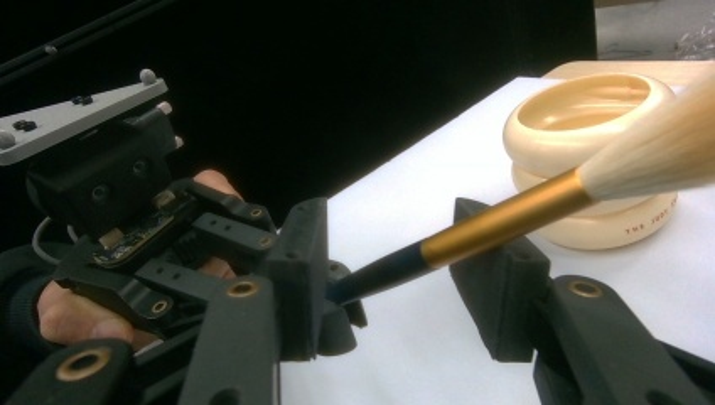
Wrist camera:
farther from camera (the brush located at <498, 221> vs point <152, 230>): Point <152, 230>.
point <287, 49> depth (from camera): 0.77 meters.
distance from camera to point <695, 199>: 0.26 meters.
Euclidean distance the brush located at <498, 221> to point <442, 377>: 0.21 meters.
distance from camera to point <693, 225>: 0.25 meters.
